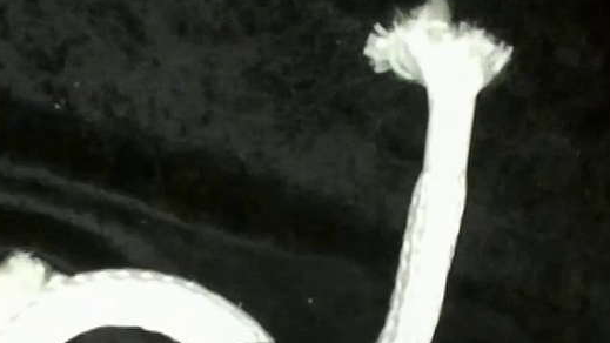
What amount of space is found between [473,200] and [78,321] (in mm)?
104

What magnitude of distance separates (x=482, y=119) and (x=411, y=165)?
22 millimetres

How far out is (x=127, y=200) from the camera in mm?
223

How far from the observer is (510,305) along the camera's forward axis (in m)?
0.224

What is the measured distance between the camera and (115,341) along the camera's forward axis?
8.94 inches

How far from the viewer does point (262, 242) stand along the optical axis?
0.737 ft

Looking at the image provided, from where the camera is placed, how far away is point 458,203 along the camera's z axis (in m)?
0.217

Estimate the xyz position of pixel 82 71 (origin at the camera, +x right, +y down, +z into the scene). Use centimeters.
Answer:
(-5.6, -2.5, 22.5)

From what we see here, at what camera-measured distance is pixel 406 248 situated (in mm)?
219

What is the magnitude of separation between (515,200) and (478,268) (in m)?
0.020

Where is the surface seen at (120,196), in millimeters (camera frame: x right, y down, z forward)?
(-47, 7, 223)

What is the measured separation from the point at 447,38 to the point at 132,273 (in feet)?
0.315

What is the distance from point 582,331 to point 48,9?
0.161 meters

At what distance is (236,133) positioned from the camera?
22.5 cm

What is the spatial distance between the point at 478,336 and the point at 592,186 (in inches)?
1.95

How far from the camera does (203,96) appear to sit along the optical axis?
0.224 meters

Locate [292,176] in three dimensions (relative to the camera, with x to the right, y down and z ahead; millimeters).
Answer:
(-3, 2, 224)

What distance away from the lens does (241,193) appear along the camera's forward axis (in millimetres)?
224
